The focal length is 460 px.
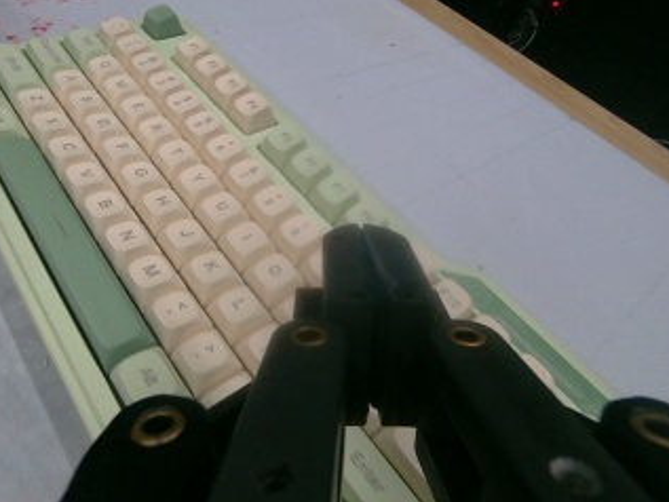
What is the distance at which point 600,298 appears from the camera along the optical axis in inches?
9.74

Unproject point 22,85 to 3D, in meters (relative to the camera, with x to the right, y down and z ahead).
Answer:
(-0.146, -0.078, 0.209)

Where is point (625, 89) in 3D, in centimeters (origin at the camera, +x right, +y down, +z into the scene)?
(95.7, -53.1, 152.0)

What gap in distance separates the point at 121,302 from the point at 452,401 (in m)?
0.125

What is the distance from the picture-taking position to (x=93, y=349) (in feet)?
0.482

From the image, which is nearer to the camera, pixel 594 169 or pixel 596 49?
pixel 594 169

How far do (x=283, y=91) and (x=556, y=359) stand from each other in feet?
0.756

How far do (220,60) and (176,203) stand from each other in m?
0.100

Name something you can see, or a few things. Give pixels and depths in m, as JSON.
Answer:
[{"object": "pale green keyboard", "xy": [140, 209], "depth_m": 0.182}]

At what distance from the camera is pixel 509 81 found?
1.266ft

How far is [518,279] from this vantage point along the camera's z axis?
0.797 ft

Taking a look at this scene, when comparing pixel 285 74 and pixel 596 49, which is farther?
pixel 596 49

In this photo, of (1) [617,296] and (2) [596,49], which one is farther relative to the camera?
(2) [596,49]

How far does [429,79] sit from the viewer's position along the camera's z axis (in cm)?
36.1

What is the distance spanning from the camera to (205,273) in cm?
16.6

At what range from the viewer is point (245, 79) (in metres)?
0.238

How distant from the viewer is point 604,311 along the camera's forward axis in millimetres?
242

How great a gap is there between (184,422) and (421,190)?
0.231 meters
